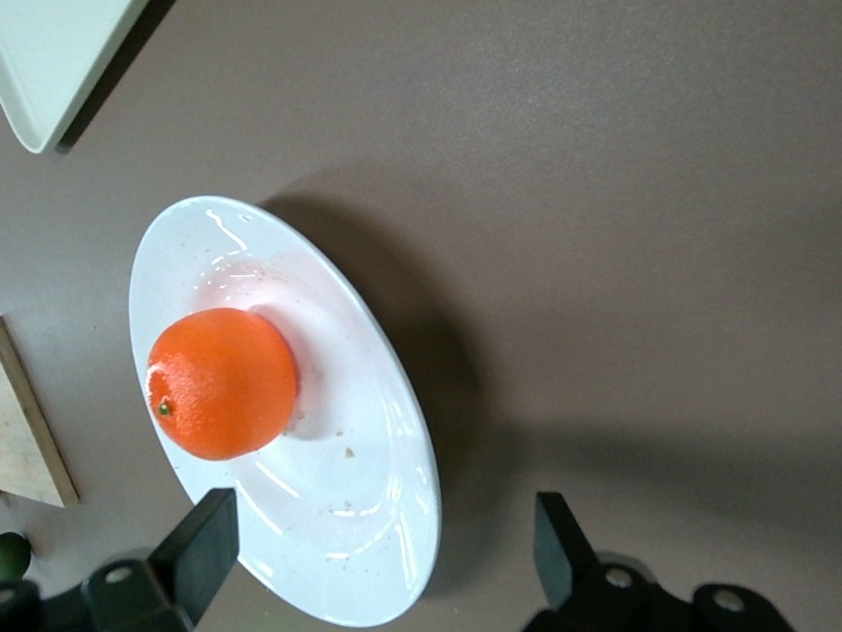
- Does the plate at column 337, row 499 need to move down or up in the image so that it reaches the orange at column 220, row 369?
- up
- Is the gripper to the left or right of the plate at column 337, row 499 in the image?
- right
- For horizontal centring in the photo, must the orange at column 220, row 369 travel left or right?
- right
